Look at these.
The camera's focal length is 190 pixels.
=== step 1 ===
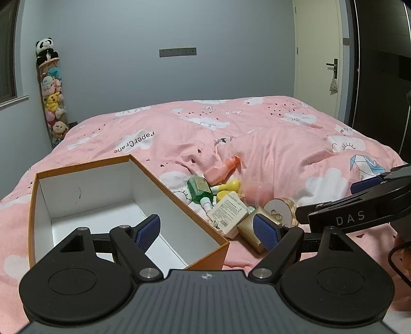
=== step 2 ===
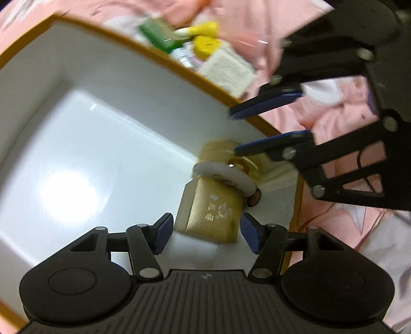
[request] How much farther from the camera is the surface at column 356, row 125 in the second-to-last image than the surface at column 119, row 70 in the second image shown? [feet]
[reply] 4.7 feet
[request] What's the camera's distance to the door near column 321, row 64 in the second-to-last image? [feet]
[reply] 5.7 feet
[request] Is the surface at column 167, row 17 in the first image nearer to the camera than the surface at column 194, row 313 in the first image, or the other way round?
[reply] the surface at column 194, row 313 in the first image
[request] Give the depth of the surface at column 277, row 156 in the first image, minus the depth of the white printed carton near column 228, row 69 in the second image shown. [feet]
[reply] 0.6 feet
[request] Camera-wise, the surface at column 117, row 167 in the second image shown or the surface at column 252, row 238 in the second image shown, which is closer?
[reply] the surface at column 252, row 238 in the second image shown
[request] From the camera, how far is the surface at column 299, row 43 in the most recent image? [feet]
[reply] 0.3 feet
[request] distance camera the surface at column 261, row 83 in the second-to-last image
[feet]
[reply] 7.3 feet
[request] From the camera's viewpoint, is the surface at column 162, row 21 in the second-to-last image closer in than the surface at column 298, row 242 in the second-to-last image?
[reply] no
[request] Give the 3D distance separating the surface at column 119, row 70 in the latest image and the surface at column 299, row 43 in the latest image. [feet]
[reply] 0.4 feet
